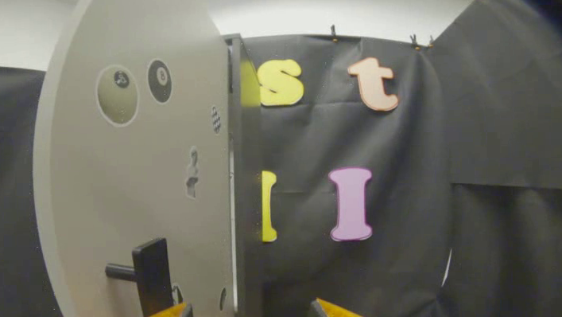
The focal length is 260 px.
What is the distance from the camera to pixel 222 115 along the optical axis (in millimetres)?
430

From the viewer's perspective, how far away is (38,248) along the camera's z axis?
78.3 cm

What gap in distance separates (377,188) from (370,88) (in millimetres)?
471

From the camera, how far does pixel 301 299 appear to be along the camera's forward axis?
90.6 cm

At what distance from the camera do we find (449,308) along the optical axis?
74.0 centimetres

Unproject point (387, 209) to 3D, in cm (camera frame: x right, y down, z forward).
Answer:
(42.1, 20.3, 94.3)

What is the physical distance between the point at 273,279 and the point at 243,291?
21.49 inches

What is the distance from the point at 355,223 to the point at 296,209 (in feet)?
0.790

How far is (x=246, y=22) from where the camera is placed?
123.0 centimetres

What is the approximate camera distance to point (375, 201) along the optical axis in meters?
0.950

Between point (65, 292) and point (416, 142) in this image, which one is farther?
point (416, 142)

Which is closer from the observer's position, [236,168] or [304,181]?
[236,168]

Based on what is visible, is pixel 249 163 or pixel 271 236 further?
pixel 271 236

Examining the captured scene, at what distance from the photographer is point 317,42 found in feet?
3.572

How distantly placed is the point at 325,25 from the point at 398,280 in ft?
4.481

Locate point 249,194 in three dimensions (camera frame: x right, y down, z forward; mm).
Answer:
(-64, 84, 523)

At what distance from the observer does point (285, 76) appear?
1.068m

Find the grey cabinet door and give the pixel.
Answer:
(130,202)
